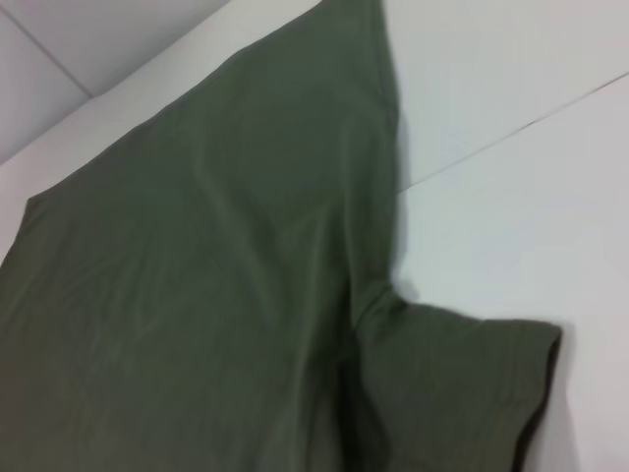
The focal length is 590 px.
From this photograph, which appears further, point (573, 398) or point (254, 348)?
point (254, 348)

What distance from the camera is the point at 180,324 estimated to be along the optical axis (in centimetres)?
40.9

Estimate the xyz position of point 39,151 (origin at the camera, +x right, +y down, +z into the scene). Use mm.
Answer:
(-443, -136, 950)

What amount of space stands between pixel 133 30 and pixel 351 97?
54.9cm

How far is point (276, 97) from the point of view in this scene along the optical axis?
553 millimetres

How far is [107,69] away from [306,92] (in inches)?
20.89

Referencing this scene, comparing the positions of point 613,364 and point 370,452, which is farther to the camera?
point 370,452

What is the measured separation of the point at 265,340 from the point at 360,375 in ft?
0.254

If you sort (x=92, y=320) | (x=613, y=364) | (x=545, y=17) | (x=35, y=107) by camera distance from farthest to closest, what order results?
1. (x=35, y=107)
2. (x=92, y=320)
3. (x=545, y=17)
4. (x=613, y=364)

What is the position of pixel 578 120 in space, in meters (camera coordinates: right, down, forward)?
(0.134, -0.061, 0.312)

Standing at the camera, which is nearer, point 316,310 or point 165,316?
point 316,310

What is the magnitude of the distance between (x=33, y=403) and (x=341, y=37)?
1.318ft

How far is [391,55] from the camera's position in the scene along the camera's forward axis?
47.4 cm

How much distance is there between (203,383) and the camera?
353 mm

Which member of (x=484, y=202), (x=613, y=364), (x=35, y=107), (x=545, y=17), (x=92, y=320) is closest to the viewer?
(x=613, y=364)

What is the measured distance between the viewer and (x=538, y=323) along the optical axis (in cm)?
25.5

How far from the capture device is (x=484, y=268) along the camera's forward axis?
288 millimetres

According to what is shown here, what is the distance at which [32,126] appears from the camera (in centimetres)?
100.6

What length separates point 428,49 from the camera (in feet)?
1.466

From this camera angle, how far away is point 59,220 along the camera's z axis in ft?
2.270

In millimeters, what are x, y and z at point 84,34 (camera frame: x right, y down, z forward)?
(-350, -301, 890)

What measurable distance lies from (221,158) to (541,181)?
314 mm

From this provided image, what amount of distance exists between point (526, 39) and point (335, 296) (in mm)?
208
